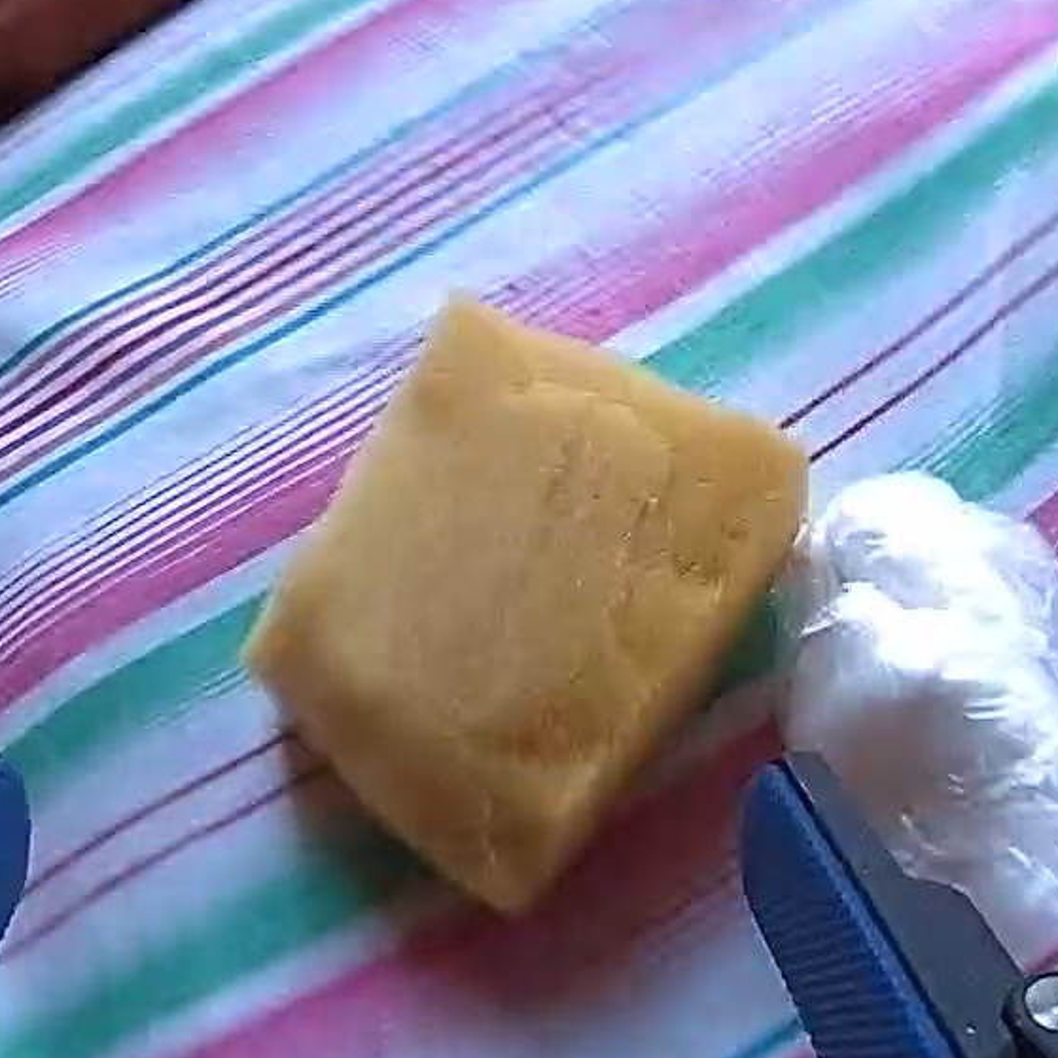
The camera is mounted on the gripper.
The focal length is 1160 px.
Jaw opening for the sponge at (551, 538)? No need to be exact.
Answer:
Approximately 6 cm.
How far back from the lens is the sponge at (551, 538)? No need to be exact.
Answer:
Approximately 15 cm.
